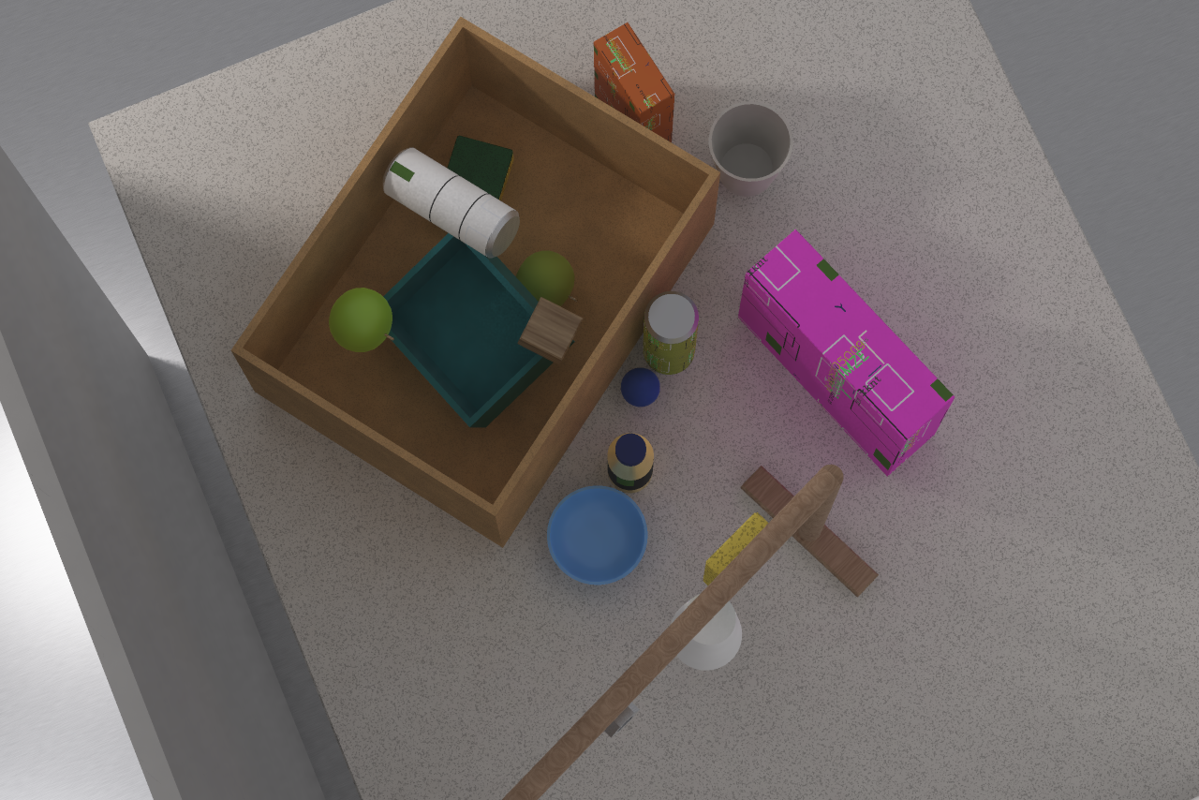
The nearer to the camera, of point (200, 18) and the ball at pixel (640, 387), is the ball at pixel (640, 387).
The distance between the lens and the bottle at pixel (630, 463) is 2.54 meters.
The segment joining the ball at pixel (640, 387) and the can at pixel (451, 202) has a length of 0.27 meters.
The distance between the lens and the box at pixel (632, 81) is 2.56 meters.
